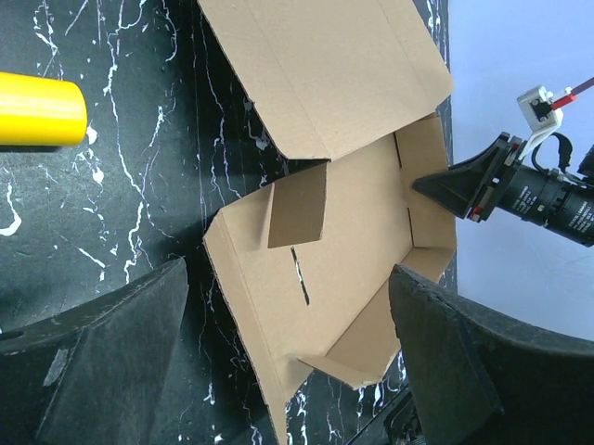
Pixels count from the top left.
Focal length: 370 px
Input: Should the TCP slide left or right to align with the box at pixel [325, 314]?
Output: Right
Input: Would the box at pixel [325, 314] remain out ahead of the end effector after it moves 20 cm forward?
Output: No
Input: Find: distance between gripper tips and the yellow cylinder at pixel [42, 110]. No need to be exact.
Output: Around 13 cm
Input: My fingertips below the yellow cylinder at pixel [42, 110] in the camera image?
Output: Yes
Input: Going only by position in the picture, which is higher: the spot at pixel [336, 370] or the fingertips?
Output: The fingertips
